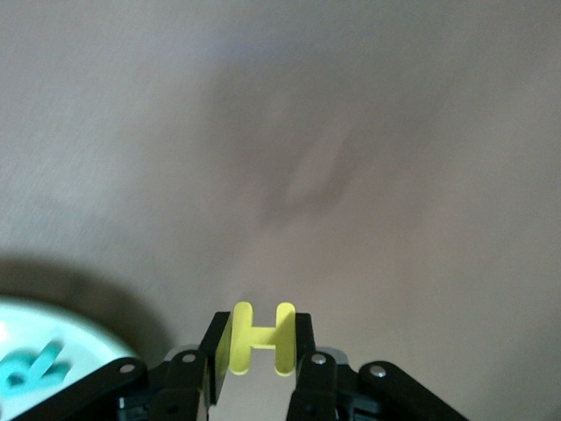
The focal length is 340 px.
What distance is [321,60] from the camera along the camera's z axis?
191mm

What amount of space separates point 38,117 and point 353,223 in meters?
0.19

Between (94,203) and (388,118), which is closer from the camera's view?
(94,203)

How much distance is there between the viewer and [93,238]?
0.631ft

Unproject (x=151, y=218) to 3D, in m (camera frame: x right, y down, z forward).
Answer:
(-0.077, 0.003, 0.197)

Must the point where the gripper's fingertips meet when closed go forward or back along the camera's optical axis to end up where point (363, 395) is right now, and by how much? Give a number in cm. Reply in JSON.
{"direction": "back", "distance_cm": 5.8}

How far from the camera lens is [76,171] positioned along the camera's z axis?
0.584ft

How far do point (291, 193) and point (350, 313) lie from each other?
0.372 feet

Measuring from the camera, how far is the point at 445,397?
342 millimetres

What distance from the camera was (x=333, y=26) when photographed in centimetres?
18.6

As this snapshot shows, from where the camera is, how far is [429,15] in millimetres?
197

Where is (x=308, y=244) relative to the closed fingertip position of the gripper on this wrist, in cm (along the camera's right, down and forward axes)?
(2.8, -4.2, 6.8)

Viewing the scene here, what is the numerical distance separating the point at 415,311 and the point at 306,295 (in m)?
0.10

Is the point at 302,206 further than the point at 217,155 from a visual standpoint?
Yes

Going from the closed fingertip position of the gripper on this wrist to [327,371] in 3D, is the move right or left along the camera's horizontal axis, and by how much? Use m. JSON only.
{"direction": "right", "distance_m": 0.025}

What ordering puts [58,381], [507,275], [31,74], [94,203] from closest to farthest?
[31,74] → [94,203] → [58,381] → [507,275]

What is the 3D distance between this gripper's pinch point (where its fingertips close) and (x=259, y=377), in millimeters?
120

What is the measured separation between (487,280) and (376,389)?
243mm

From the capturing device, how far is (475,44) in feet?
0.69

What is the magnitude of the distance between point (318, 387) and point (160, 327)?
0.16 meters

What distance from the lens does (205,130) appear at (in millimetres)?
188

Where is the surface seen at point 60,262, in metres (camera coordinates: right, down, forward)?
(-0.127, 0.028, 0.192)

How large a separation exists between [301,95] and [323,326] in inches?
6.72

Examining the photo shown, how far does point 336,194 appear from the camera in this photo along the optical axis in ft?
0.73

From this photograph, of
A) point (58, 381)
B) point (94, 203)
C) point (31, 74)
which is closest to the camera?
point (31, 74)

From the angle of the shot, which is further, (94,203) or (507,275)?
(507,275)

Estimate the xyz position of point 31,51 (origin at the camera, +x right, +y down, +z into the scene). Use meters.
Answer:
(-0.116, -0.075, 0.155)
